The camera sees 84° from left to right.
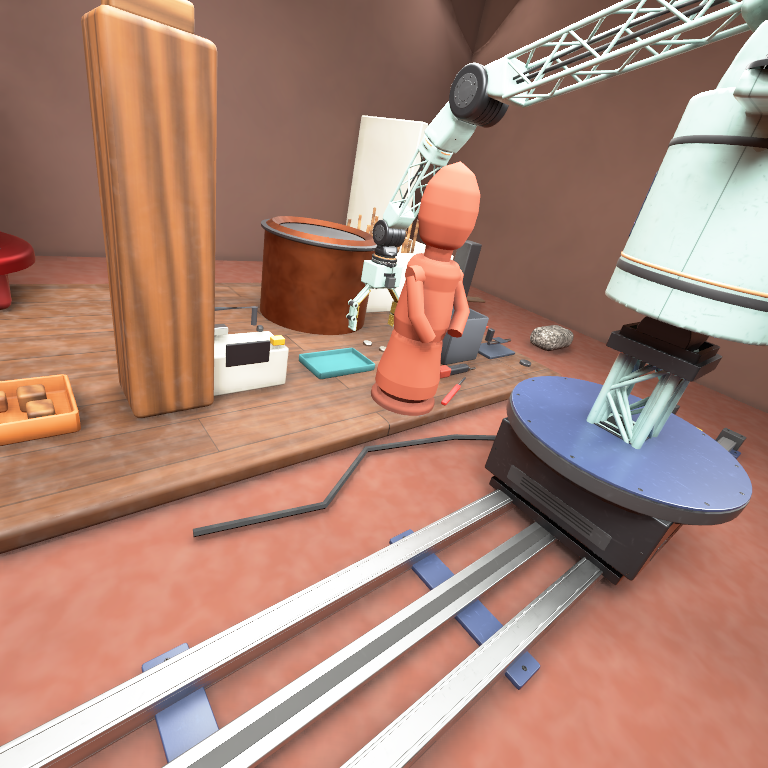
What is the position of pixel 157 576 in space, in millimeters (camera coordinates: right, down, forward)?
(-377, 320, 706)

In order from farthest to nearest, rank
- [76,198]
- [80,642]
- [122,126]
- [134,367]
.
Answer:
[76,198]
[134,367]
[122,126]
[80,642]

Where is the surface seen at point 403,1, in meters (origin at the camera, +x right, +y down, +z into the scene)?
(0.111, -2.171, 2.407)

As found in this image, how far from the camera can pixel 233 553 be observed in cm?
77.2

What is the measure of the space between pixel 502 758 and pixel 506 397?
1094 millimetres

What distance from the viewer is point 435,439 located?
1.197m

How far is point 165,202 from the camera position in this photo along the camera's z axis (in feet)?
2.622

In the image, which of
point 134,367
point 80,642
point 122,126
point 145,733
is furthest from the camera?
point 134,367

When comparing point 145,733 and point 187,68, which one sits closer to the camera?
point 145,733

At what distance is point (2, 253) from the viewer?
1235mm

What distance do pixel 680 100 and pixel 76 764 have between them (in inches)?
116.79

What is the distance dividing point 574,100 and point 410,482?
8.231 ft

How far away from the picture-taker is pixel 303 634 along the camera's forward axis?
0.668 m

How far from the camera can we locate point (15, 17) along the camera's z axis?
157.7cm

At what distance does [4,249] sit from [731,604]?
2.078 meters

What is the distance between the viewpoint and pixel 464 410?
1383 mm

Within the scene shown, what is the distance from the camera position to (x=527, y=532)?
930 millimetres

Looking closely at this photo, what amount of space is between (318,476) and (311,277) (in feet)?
2.637

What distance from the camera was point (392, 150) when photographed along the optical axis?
7.928 ft

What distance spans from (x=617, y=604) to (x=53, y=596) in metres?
0.990

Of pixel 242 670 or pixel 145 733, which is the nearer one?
pixel 145 733

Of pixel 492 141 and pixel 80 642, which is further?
pixel 492 141

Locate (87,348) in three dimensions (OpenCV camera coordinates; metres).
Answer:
(-0.845, -0.101, 1.208)
